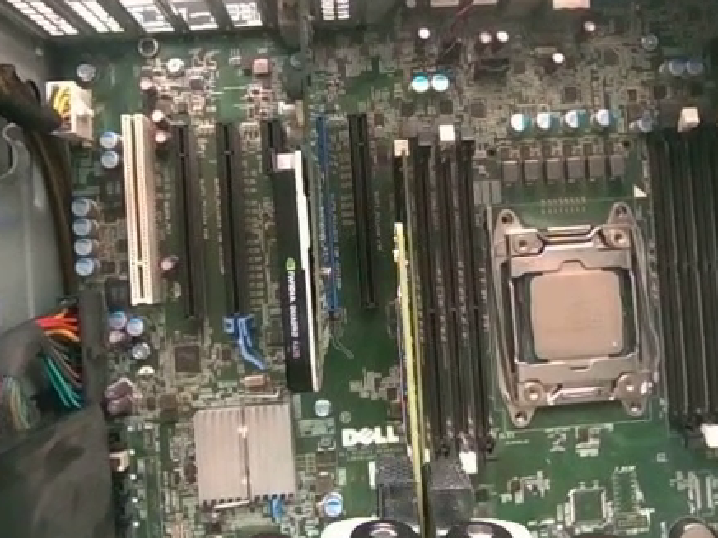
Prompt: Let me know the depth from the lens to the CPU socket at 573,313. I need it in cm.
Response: 30.4 cm.

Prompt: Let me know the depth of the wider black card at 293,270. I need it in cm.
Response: 23.9 cm.

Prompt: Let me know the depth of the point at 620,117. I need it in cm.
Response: 31.0 cm.

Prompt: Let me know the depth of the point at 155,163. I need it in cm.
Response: 30.5 cm.

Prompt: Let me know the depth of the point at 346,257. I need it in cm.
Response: 30.9 cm.

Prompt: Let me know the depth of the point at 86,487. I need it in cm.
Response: 26.0 cm.

